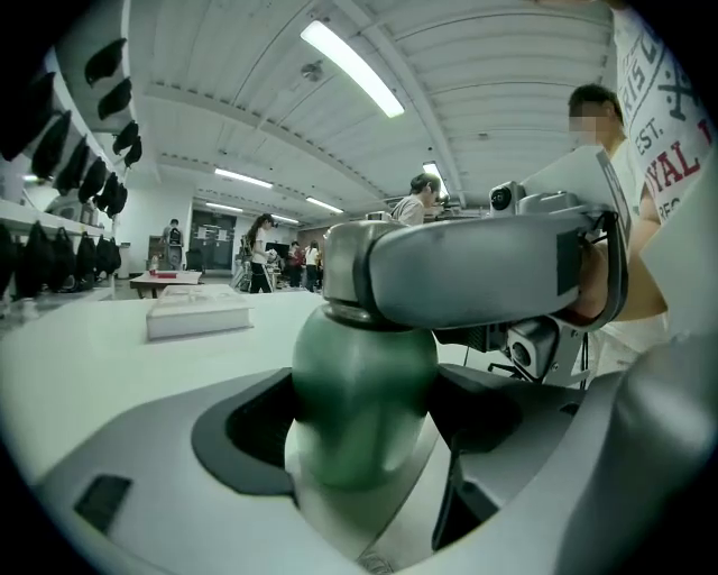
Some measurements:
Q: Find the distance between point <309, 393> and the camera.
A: It's about 8.1 centimetres away.
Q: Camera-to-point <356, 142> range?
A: 223.9 centimetres, roughly.
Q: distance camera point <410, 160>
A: Depth: 253.8 centimetres.
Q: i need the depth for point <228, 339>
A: I'd say 21.0 centimetres.
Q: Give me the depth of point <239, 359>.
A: It's roughly 17.4 centimetres from the lens.
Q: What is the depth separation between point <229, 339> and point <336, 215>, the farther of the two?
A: My estimate is 476.2 centimetres.
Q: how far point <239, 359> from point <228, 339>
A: Looks like 6.1 centimetres.
